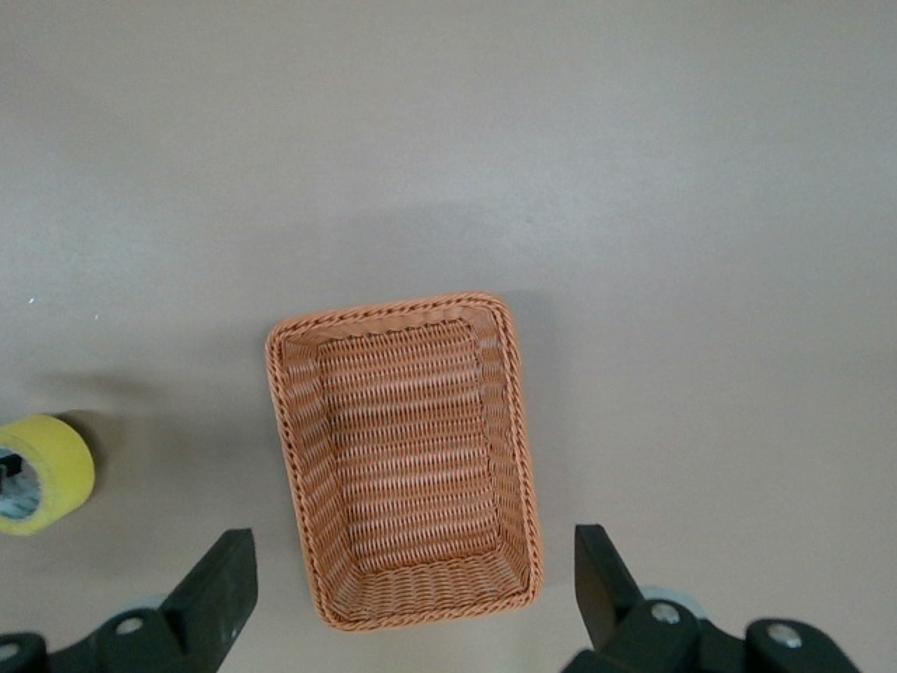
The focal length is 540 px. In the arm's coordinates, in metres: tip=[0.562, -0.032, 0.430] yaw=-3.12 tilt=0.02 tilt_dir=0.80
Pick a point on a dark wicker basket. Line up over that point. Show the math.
Dark wicker basket: pixel (407, 450)
Spot straight below the gripper: (444, 342)
Gap right in the image ~ -0.043 m
Gap up in the image ~ -0.118 m
Image right, in the arm's axes = (cos(yaw), sin(yaw)) = (cos(-3.12), sin(-3.12)) = (-1.000, -0.022)
Image up, in the arm's axes = (-sin(yaw), cos(yaw)) = (0.022, -1.000)
Move = gap right * image right + gap up * image up = -0.043 * (-1.000, -0.022) + (-0.118) * (0.022, -1.000) = (0.040, 0.119) m
New position = tip + move = (0.562, -0.032) + (0.040, 0.119) = (0.602, 0.087) m
Length of the move = sqrt(0.040**2 + 0.119**2) = 0.126 m
Already lined up (within 0.02 m)? 0.126 >= 0.02, so no
